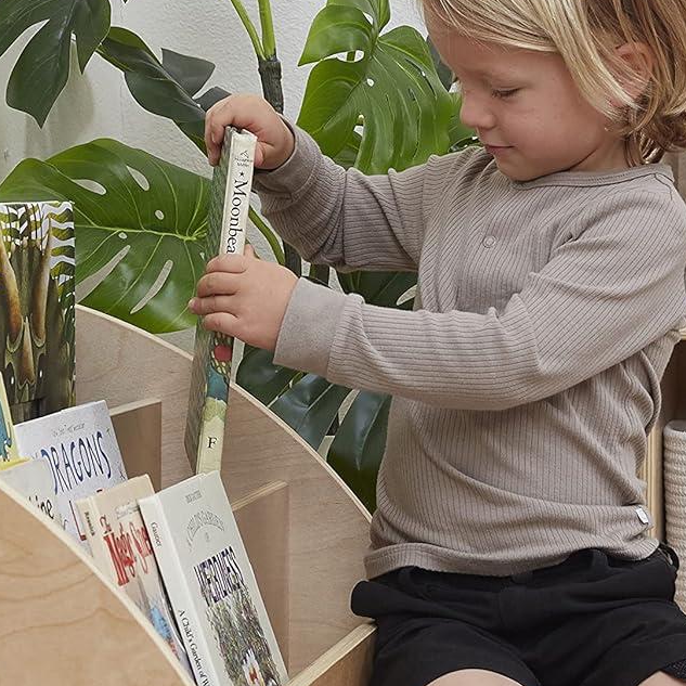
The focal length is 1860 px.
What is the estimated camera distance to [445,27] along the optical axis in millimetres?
1439

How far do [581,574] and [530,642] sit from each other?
64mm

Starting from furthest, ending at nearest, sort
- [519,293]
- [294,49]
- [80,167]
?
[294,49]
[80,167]
[519,293]

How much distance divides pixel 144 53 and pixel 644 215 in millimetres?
614

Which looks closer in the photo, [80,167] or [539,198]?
[539,198]

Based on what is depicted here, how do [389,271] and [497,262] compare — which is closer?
[497,262]

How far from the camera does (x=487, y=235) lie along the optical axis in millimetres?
1480

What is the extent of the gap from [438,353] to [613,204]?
20cm

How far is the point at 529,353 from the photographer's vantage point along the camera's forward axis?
4.48 ft

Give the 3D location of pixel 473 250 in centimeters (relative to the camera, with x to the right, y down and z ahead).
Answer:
(10, -7, 148)

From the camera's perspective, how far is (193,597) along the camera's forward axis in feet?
3.99

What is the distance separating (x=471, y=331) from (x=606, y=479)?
0.18m

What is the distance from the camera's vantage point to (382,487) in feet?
5.02

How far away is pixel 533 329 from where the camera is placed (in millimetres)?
1371

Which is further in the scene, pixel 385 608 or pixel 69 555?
pixel 385 608

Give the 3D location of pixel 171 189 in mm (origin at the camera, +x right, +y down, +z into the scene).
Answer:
(-165, -149, 1791)

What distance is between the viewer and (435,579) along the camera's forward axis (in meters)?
1.45

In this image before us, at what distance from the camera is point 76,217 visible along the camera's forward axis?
180 cm

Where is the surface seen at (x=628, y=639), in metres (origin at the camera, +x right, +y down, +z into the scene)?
(0.21, 0.22, 1.38)

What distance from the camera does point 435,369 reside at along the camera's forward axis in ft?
4.44

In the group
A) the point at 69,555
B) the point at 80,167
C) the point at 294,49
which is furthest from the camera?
the point at 294,49

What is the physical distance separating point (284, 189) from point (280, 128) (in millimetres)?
63

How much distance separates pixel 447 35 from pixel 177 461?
0.43 metres
